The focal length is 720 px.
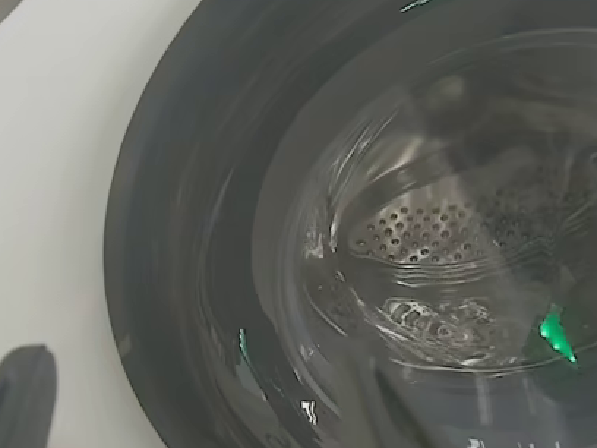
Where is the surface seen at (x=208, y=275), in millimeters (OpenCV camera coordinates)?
(-50, 29, 394)

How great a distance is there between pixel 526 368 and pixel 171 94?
1.041 feet

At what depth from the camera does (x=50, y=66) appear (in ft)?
1.145

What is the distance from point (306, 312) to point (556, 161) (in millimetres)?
172

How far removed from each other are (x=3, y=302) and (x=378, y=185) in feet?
0.780

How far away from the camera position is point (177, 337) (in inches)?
16.09

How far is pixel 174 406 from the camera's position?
0.434m

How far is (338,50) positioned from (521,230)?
0.192m

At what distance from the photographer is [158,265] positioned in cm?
38.2

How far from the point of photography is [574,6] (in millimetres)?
348

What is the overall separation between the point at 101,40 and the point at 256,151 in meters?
0.093

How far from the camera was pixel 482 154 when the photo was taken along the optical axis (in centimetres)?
43.1

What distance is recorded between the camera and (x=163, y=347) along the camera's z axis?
0.411 m

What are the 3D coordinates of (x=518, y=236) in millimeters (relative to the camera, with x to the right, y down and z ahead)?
(134, 8, 466)

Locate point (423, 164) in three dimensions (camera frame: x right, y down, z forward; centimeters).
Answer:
(7.1, -3.4, 43.1)

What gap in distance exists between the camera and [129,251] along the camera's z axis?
14.69 inches

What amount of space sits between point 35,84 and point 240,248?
13.7 centimetres

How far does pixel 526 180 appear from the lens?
44.2 cm
